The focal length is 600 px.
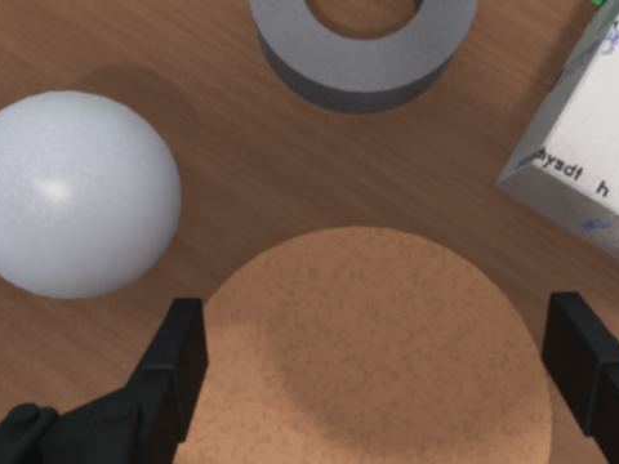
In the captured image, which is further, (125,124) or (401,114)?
(401,114)

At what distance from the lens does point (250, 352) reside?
0.510 feet

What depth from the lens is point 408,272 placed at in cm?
15.7

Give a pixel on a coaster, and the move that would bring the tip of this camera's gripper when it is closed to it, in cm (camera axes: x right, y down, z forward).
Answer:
(366,360), offset (0.0, 1.1, 1.9)

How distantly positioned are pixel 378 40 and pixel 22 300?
0.378 feet

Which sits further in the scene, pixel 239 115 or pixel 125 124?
pixel 239 115

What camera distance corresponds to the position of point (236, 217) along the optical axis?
16.3 centimetres

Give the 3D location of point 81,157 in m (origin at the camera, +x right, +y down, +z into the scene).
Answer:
(-0.045, -0.015, 0.119)

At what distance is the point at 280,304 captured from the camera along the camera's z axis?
6.16 inches

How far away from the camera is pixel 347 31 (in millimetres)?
167

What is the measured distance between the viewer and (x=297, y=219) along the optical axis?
6.40 inches

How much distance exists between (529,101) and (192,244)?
0.331 ft

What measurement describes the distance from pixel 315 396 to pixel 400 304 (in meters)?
0.032

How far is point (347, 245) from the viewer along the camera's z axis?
0.158 m

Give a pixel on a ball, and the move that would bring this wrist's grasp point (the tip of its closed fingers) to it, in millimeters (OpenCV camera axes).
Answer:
(68, 195), offset (-62, -29, -19)

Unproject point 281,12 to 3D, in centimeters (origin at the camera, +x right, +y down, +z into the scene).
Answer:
(-0.7, -5.4, 14.8)

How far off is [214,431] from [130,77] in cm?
9.8

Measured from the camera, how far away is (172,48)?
0.550ft
